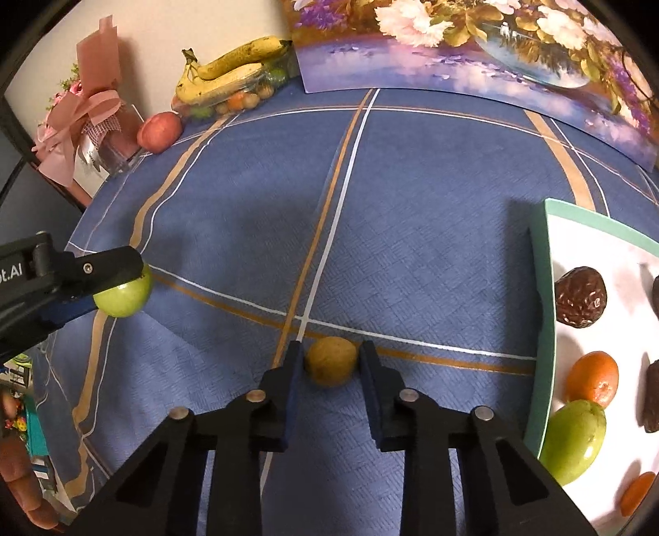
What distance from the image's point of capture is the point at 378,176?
0.169m

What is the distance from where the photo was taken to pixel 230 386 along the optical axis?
0.131m

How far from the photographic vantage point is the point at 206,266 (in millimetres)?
173

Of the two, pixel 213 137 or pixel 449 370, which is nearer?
pixel 449 370

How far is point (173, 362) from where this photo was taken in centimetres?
14.6

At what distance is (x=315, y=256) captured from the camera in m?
0.154

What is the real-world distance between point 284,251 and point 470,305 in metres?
0.117

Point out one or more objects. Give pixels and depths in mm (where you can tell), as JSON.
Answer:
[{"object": "small yellow-brown fruit", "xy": [331, 361], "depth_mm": 109}, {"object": "green fruit", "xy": [574, 441]}]

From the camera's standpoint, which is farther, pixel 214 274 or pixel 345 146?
pixel 345 146

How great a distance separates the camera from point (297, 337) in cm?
13.6

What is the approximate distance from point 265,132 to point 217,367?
0.238 meters

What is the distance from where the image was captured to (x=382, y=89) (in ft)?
0.781

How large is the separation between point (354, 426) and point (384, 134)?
0.713 feet

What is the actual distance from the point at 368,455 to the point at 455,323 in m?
0.080

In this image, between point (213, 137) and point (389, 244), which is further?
point (213, 137)

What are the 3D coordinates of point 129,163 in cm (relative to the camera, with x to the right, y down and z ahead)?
(-41.0, -24.6, 35.7)

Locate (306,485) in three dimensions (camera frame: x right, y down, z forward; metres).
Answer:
(-0.011, 0.104, 0.100)

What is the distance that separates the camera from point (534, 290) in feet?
0.366
